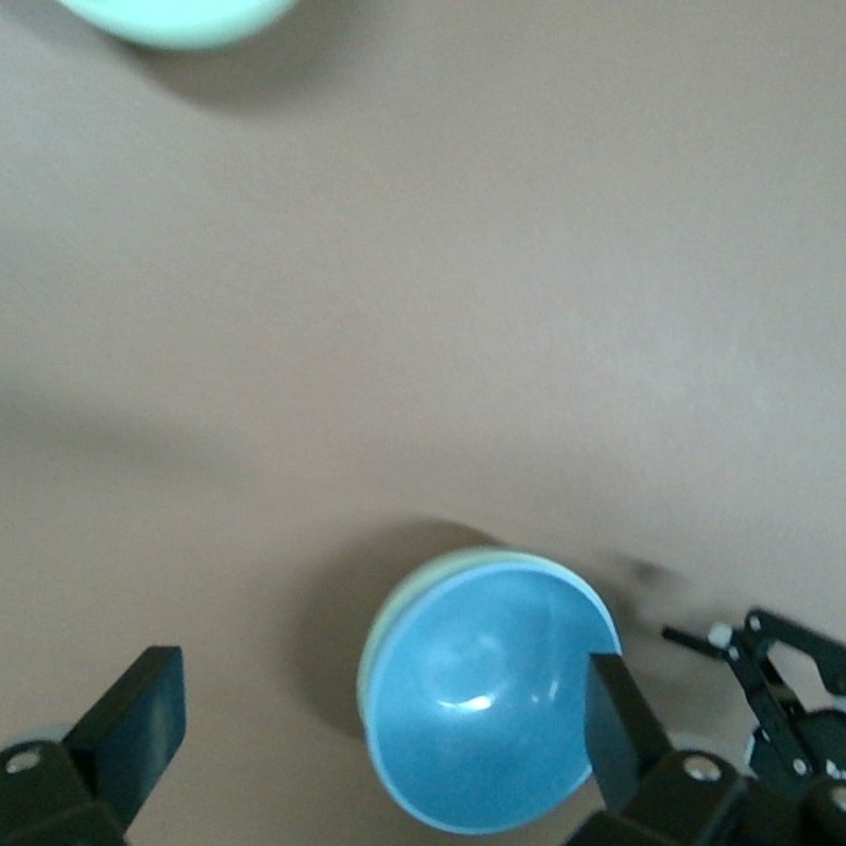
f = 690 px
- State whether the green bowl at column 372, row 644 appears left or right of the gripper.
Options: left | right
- left
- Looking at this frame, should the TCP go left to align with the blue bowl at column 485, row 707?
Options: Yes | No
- No
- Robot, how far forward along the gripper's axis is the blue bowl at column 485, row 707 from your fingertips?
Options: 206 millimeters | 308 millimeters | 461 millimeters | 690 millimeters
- 206 millimeters
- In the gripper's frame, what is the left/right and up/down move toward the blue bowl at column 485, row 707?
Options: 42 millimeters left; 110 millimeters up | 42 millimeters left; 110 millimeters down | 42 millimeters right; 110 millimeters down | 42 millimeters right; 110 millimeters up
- 42 millimeters right; 110 millimeters down
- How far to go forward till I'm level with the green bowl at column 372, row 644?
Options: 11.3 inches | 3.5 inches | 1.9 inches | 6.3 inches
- 6.3 inches
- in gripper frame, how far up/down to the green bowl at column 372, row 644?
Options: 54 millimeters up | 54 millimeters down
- 54 millimeters down
